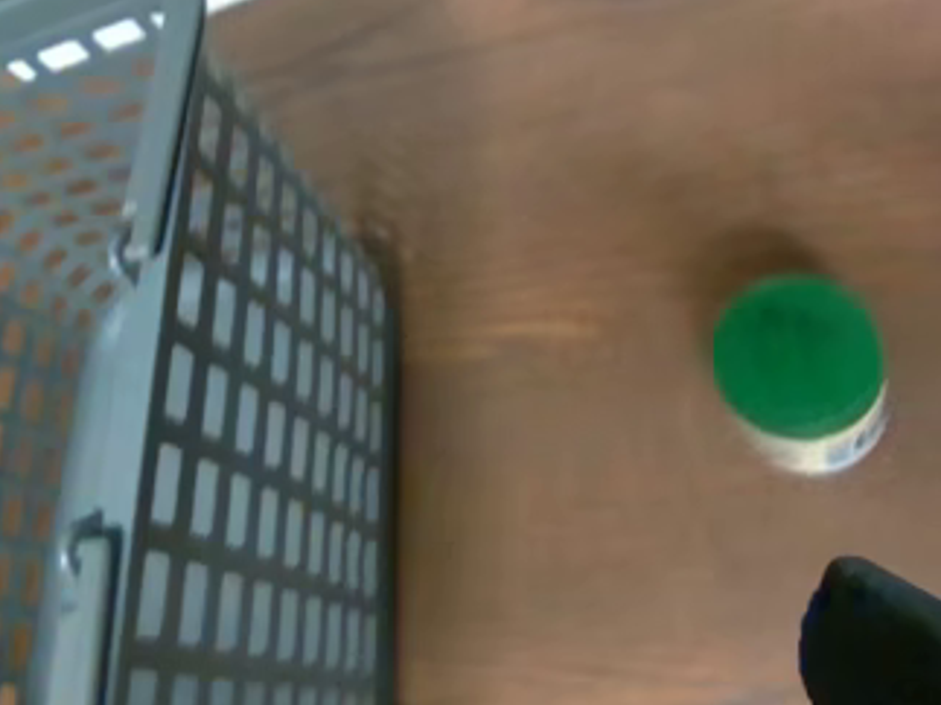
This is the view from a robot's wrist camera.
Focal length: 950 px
**In this image, how far are the gripper's fingertips from the ribbed green cap at [796, 336] (metres)?**
0.347

